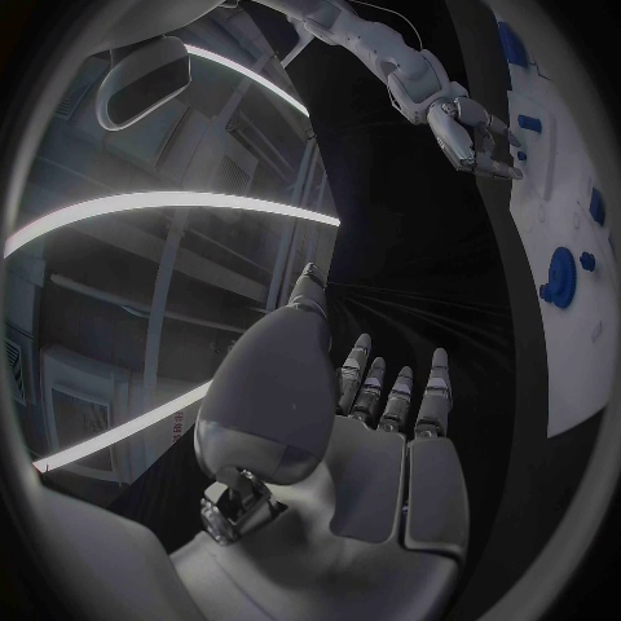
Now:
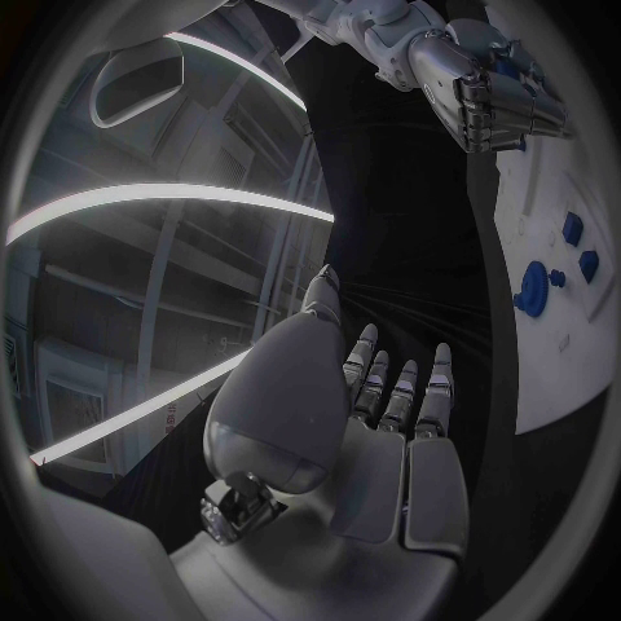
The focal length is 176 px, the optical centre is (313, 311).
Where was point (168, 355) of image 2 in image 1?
[175, 363]
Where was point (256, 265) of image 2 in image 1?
[262, 272]
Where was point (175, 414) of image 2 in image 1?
[182, 423]
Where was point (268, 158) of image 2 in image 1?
[271, 165]
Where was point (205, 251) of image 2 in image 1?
[210, 259]
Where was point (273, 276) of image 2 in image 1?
[279, 282]
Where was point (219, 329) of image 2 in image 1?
[226, 337]
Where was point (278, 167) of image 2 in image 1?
[282, 173]
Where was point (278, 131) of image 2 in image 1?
[281, 137]
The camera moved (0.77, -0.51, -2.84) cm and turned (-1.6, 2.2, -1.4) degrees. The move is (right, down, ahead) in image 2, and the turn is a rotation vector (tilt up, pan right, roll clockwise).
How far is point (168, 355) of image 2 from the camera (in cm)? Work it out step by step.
In image 1: (175, 363)
Lens distortion: too large to triangulate
Depth by eye ≈ 190.9 cm
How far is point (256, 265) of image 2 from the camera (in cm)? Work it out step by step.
In image 1: (262, 272)
Lens distortion: too large to triangulate
Depth by eye ≈ 266.3 cm
